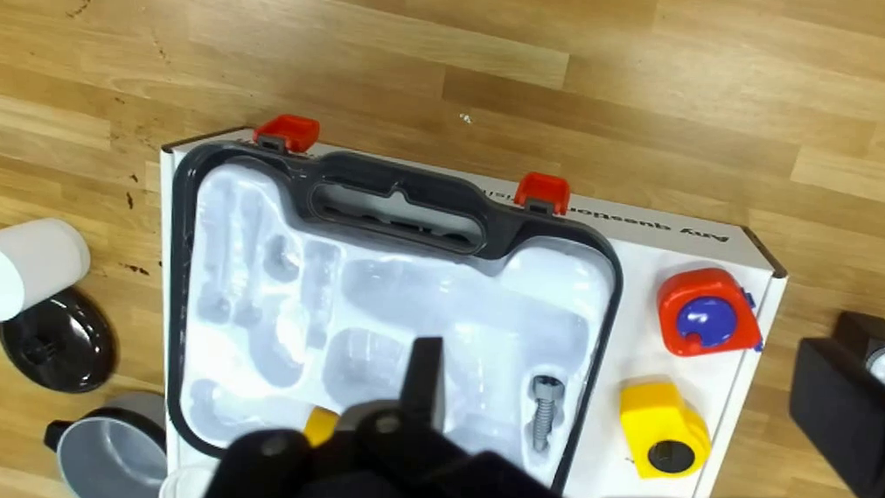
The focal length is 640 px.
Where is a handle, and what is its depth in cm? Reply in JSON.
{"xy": [60, 425], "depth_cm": 67.0}
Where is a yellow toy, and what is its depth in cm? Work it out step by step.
Location: (663, 423)
Edge pixels: (650, 383), (680, 476)
Span in the image = sqrt((680 - 650)^2 + (476 - 383)^2) = 98 px
True span: about 6.7 cm
Distance = focal length * true span / span in the image = 640 * 6.7 / 98 = 43.8 cm
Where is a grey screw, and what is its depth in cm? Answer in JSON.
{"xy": [547, 386], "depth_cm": 39.7}
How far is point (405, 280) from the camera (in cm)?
41.0
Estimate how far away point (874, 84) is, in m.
0.463
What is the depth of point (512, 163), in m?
0.519
